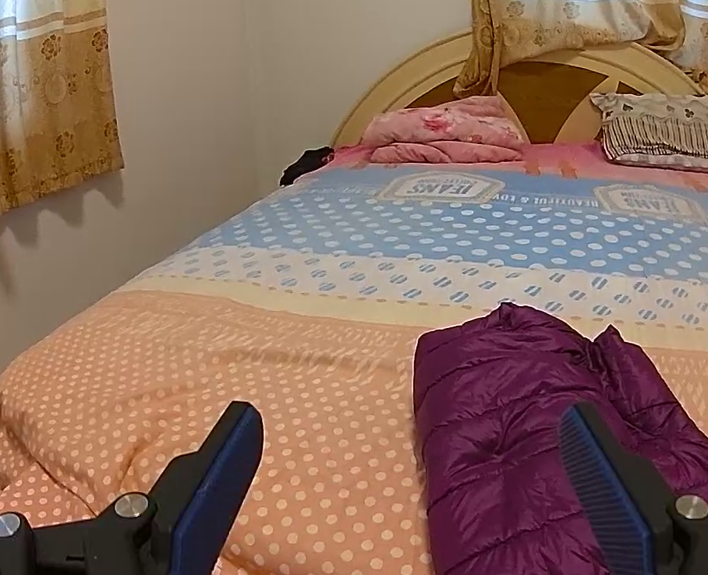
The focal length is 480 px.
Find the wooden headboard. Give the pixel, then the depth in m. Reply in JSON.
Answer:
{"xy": [552, 86], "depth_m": 1.691}

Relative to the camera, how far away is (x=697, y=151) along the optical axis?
1.36 meters

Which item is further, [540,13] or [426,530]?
[540,13]

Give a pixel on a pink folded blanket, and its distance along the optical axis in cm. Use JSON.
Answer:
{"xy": [443, 128], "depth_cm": 153.3}

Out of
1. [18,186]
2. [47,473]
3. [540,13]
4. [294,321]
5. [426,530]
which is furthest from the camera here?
[540,13]

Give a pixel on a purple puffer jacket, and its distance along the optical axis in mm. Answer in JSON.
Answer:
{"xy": [528, 476], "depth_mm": 301}

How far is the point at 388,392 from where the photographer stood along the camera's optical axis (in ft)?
1.66

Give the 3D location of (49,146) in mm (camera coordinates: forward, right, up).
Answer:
(1266, -989, 437)

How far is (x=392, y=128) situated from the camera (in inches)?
62.50

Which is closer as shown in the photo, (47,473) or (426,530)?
(426,530)

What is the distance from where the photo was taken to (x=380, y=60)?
1957 millimetres

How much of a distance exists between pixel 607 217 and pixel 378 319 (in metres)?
0.63

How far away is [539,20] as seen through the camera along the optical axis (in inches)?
61.87

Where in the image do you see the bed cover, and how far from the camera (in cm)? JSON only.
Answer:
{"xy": [287, 412], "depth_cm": 48.9}

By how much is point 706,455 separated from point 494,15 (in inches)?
72.53

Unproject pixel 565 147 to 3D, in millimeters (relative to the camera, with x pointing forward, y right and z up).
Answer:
(1640, 794, 534)

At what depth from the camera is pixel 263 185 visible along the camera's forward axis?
245.1 centimetres

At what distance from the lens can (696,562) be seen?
52 mm

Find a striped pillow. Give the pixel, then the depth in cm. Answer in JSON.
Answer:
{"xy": [664, 128], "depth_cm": 141.6}

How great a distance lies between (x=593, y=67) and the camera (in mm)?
1587

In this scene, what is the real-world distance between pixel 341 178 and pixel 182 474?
1.43 meters

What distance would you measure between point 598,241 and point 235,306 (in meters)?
0.68
